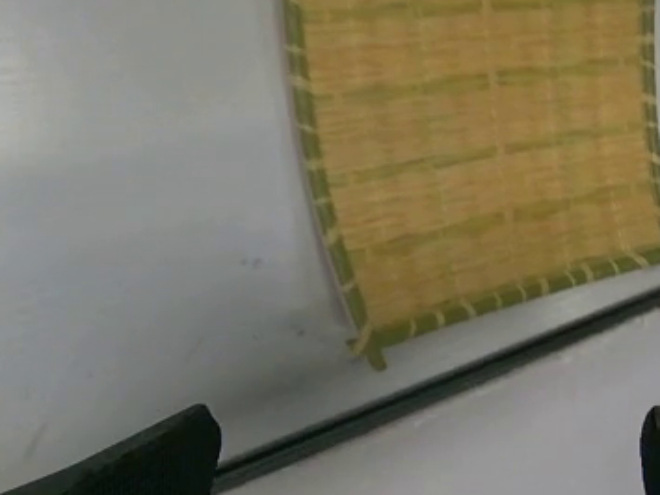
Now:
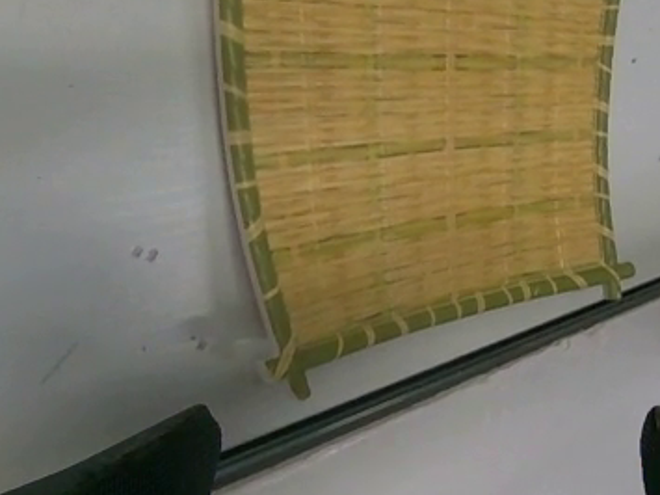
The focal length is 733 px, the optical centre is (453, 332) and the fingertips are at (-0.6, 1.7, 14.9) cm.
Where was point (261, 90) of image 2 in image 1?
[328, 125]
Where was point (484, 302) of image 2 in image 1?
[547, 285]
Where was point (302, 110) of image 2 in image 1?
[364, 137]
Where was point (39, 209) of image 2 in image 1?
[172, 235]
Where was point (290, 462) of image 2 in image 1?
[380, 429]
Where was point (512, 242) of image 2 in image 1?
[570, 231]
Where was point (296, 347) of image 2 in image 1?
[372, 329]
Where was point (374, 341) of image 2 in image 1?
[444, 323]
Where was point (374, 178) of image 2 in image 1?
[433, 185]
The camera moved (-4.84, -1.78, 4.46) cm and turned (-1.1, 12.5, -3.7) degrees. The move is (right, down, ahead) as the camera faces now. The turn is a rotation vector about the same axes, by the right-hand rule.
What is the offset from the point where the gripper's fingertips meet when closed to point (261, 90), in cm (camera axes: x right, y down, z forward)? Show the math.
Same point in image 1: (328, 125)
Lens distortion: small
Without the rotation = (328, 125) rotated by (1.1, -12.5, 3.7) degrees = (169, 83)
Shift in x = 169 - 261 = -92 px
Pixels from centre = 169 - 453 = -284 px
Depth = (focal length * move right - pixels from centre * move ahead) / shift = (733 * (-4.84) - (-284) * 4.46) / (-92) = (-3547.72 - (-1266.64)) / (-92) = -2281.08 / (-92) = 24.8 cm
Right of the camera = (x - centre x) * depth / focal length = (261 - 453) * 24.8 / 733 = -6.5 cm
Down from the camera = (y - centre y) * depth / focal length = (90 - 332) * 24.8 / 733 = -8.2 cm
Offset = (right, down, depth) - fingertips = (-6.5, -8.2, 24.8) - (-0.6, 1.7, 14.9) = (-5.9, -9.9, 9.9) cm
Between the fingers? no
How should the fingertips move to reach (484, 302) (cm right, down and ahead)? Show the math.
Same point in image 1: (547, 285)
Lens distortion: small
Without the rotation = (547, 285) rotated by (1.1, -12.5, 3.7) degrees = (390, 272)
Shift in x = 390 - 484 = -94 px
Pixels from centre = 390 - 453 = -63 px
Depth = (focal length * move right - pixels from centre * move ahead) / shift = (733 * (-4.84) - (-63) * 4.46) / (-94) = (-3547.72 - (-280.98)) / (-94) = -3266.74 / (-94) = 34.8 cm
Right of the camera = (x - centre x) * depth / focal length = (484 - 453) * 34.8 / 733 = 1.5 cm
Down from the camera = (y - centre y) * depth / focal length = (302 - 332) * 34.8 / 733 = -1.4 cm
Offset = (right, down, depth) - fingertips = (1.5, -1.4, 34.8) - (-0.6, 1.7, 14.9) = (2.1, -3.1, 19.9) cm
Between the fingers? no
